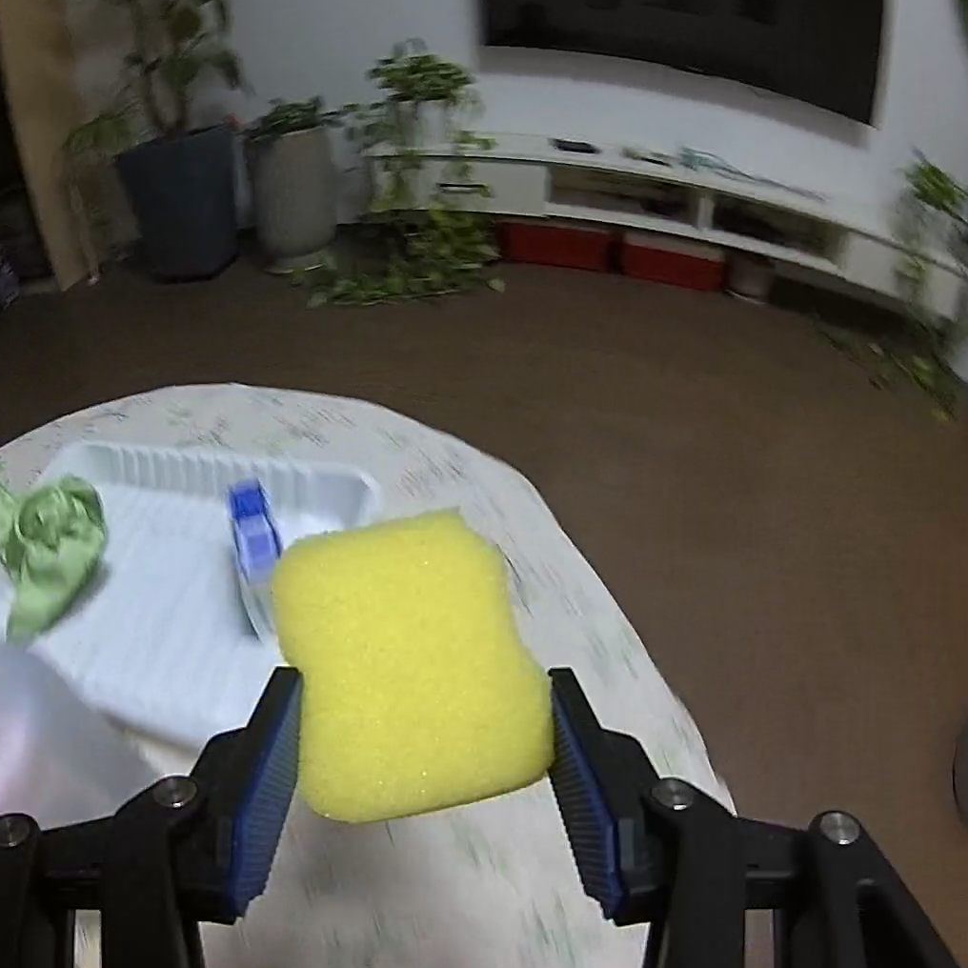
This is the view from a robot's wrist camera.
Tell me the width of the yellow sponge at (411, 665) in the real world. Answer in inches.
Looks like 1.8 in.
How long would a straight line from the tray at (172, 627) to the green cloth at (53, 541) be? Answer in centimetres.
roughly 9.5 cm
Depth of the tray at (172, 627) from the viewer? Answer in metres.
Somewhere near 0.333 m.
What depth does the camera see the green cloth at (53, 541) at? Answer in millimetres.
Somewhere near 314 mm.
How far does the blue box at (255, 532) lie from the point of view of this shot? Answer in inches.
It's about 12.1 in away.
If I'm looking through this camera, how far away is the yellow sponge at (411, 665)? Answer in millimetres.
The depth is 116 mm.
